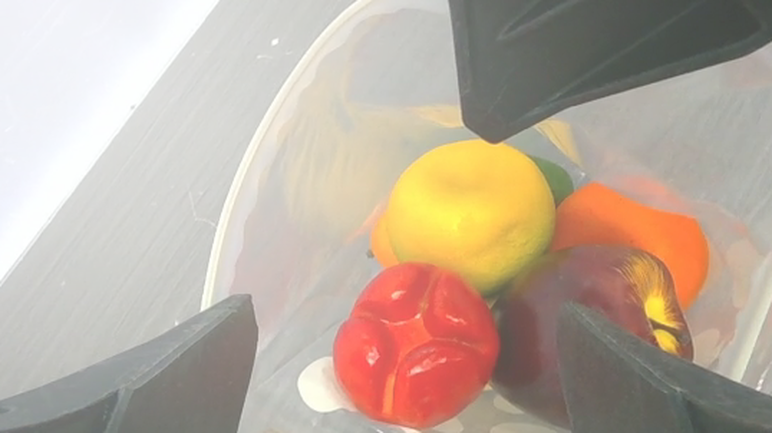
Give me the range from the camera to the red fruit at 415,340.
20.4 cm
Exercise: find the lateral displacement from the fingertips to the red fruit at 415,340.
Right 0.3 cm
